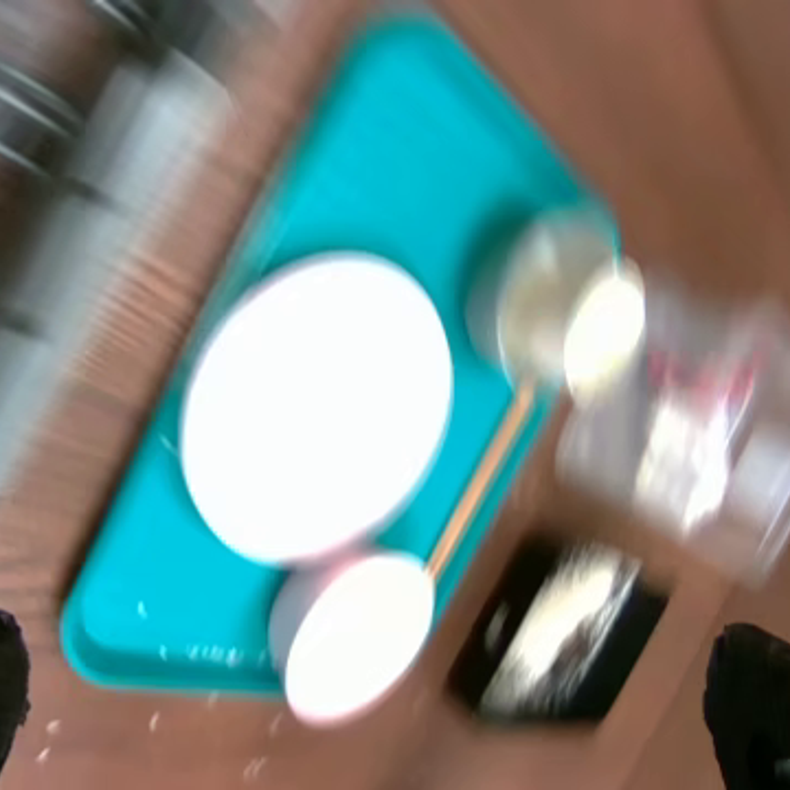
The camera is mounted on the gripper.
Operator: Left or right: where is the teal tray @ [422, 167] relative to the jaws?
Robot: right
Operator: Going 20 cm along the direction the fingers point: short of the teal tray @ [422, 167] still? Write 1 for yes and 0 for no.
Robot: 1
